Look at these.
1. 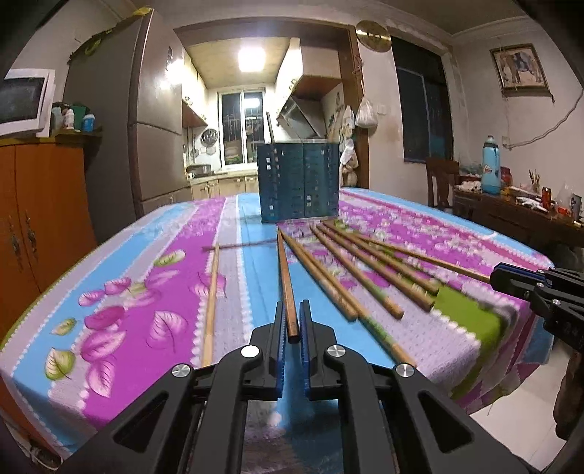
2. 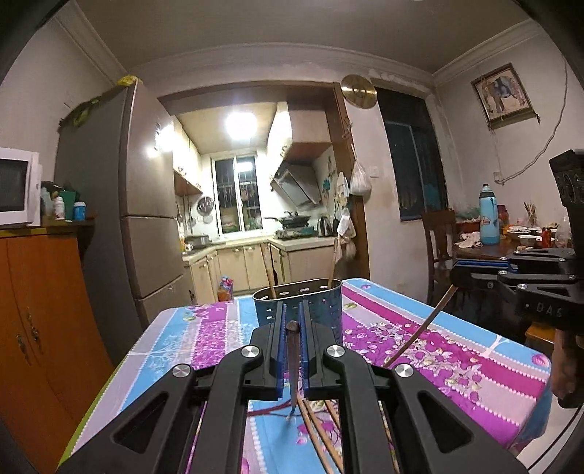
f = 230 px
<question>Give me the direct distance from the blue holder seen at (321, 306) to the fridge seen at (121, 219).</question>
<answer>86.5 centimeters</answer>
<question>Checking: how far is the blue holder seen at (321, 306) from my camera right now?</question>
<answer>34.7 centimeters</answer>
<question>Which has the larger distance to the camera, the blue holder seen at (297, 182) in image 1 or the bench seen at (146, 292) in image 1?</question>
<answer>the blue holder</answer>
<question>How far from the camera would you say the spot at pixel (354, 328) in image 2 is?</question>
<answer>47.4 centimeters</answer>
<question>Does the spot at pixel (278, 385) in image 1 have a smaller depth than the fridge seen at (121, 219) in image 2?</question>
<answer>yes</answer>
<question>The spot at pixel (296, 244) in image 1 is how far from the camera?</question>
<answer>27.6 centimeters</answer>
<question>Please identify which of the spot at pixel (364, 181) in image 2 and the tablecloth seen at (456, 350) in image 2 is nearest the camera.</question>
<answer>the tablecloth seen at (456, 350) in image 2</answer>
